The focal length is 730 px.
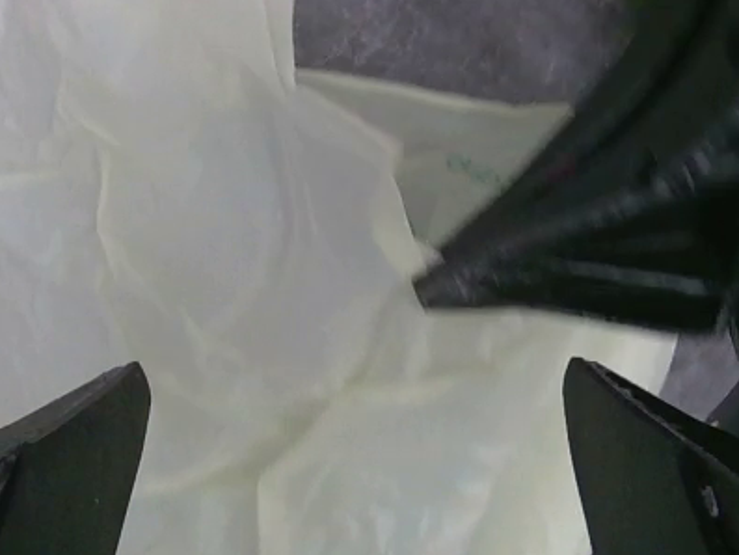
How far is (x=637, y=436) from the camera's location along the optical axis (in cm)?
11.2

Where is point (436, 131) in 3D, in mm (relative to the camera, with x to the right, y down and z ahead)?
(40, -87, 439)

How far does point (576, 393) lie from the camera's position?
14.5 cm

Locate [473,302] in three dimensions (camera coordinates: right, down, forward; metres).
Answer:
(0.029, 0.007, 0.207)

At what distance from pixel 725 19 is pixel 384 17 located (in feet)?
1.140

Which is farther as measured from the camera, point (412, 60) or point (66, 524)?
point (412, 60)

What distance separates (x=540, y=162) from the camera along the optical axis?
181 mm

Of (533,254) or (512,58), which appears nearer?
(533,254)

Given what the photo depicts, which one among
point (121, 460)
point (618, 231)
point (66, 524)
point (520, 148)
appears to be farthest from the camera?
point (520, 148)

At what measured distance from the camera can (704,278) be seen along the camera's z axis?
18.4cm

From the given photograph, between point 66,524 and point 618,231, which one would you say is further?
point 618,231

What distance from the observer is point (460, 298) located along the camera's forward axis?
207mm

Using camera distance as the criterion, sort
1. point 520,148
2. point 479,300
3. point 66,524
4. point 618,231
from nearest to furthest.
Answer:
point 66,524
point 618,231
point 479,300
point 520,148

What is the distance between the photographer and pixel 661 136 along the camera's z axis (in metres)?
0.148

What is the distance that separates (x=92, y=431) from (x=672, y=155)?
0.118m

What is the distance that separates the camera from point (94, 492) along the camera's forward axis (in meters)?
0.117

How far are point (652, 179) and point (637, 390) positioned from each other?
1.80 inches

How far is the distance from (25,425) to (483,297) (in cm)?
12.9

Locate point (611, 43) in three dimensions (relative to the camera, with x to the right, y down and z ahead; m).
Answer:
(0.156, -0.150, 0.472)

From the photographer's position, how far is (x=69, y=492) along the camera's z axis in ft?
0.353

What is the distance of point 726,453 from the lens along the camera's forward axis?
10.1cm

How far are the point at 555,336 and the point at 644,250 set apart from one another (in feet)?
0.447

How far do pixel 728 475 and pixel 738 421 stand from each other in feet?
1.322
